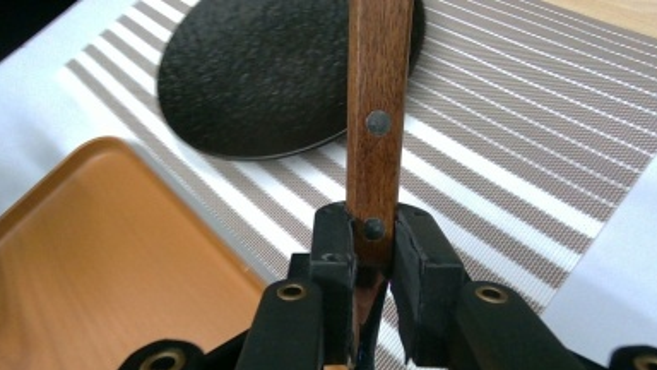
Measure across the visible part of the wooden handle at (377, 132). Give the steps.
True size: about 1.1 cm
Edge pixels: (348, 132), (401, 133)
Apparent size = sqrt((401 - 348)^2 + (133 - 132)^2) = 53 px
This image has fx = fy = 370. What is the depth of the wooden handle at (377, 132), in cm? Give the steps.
Distance = focal length * true size / apparent size = 370 * 1.1 / 53 = 7.7 cm
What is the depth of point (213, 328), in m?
0.217
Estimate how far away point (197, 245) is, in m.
0.243
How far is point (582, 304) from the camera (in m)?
0.184
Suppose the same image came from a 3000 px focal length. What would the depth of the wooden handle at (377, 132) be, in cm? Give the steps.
Distance = focal length * true size / apparent size = 3000 * 1.1 / 53 = 62.3 cm
